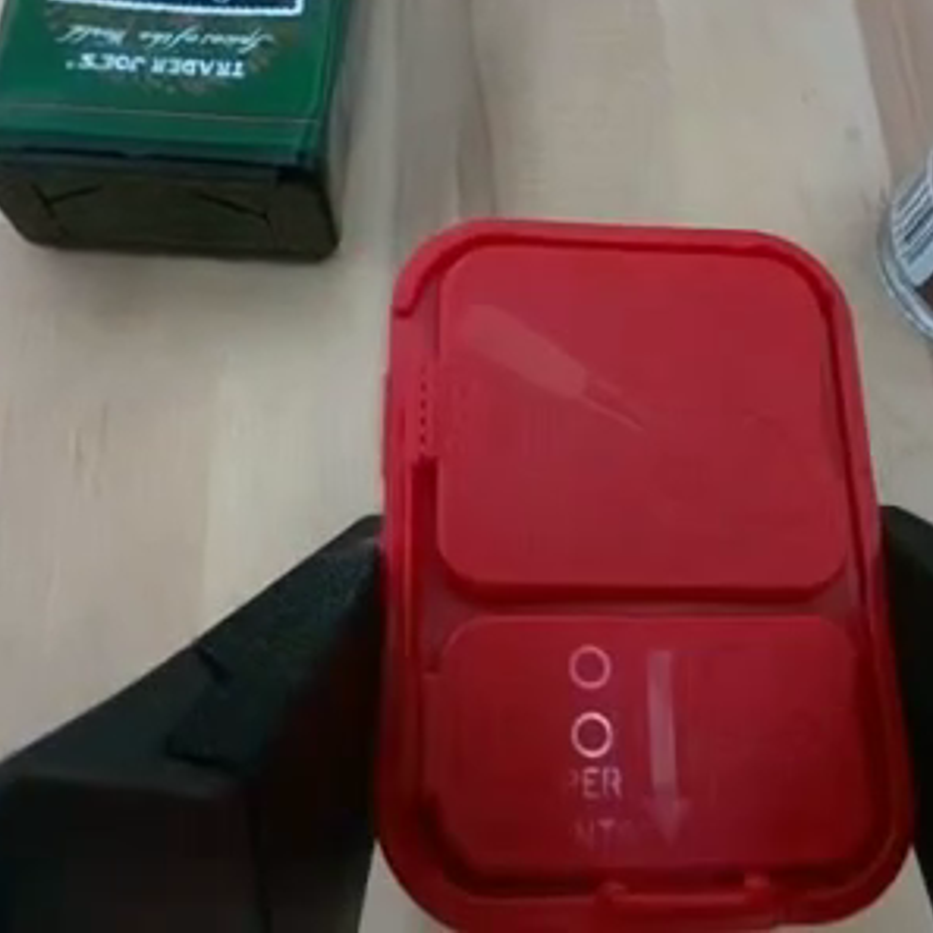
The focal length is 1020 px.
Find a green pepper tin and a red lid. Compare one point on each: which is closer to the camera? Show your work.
Green pepper tin: at (171, 20), depth ≈ 17.1 cm
Red lid: at (648, 557), depth ≈ 9.0 cm
Comparison: 9.0 < 17.1
Closer: red lid
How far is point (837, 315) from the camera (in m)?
0.102
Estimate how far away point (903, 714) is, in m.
0.088
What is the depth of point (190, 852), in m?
0.054
